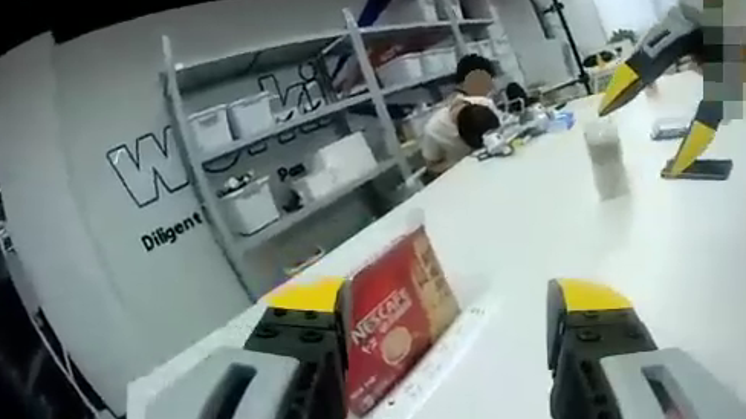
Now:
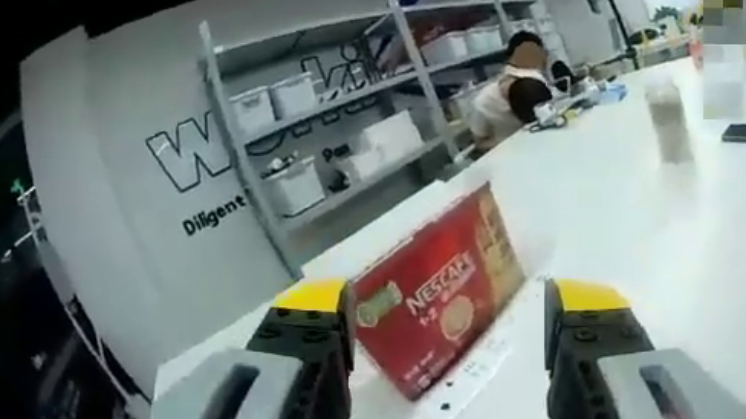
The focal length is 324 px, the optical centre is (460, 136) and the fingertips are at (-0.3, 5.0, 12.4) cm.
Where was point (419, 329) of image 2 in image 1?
[362, 355]
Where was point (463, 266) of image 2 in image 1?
[400, 301]
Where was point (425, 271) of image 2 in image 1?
[367, 304]
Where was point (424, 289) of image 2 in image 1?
[365, 322]
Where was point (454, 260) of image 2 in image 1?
[392, 296]
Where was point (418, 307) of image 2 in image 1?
[360, 337]
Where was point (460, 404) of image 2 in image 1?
out of view
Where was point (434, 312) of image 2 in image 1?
[375, 341]
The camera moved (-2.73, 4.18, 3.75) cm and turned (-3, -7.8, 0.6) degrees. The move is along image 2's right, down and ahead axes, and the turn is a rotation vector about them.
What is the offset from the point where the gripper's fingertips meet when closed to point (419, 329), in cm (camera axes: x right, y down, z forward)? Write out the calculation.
Same point in image 1: (362, 355)
Lens distortion: too large to triangulate
Depth ≈ 29.3 cm
Right of the camera ≈ -4.3 cm
Down from the camera ≈ 20.1 cm
From the fingertips = (right, down, depth) − fingertips = (-4.3, 20.1, 29.3) − (-0.3, 5.0, 12.4) = (-4.0, 15.1, 16.9) cm
Is that point where the fingertips would close? no
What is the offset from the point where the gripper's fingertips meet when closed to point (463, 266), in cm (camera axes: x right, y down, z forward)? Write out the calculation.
Same point in image 1: (400, 301)
Lens distortion: too large to triangulate
Depth ≈ 35.2 cm
Right of the camera ≈ 0.4 cm
Down from the camera ≈ 15.0 cm
From the fingertips = (right, down, depth) − fingertips = (0.4, 15.0, 35.2) − (-0.3, 5.0, 12.4) = (0.7, 10.0, 22.8) cm
Is that point where the fingertips would close? no
